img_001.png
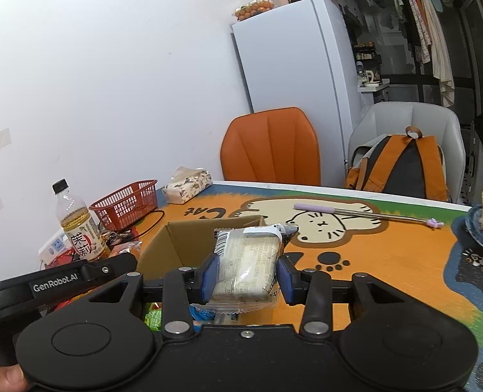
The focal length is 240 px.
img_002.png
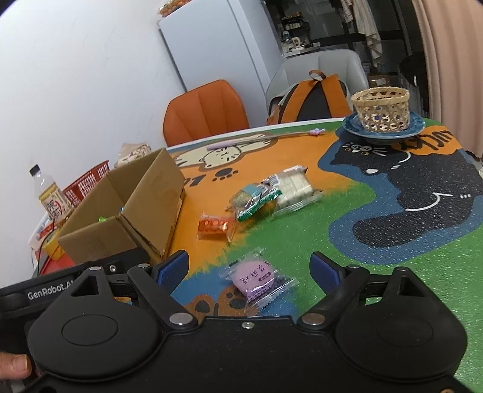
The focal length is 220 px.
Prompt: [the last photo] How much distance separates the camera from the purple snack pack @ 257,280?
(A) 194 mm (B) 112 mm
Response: A

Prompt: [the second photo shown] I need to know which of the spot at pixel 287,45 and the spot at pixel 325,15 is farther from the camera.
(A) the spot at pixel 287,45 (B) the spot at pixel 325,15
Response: B

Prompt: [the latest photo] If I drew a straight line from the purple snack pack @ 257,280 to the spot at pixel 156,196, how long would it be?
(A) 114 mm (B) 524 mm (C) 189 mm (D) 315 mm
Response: C

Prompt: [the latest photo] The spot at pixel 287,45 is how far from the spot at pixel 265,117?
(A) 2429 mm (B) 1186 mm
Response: B

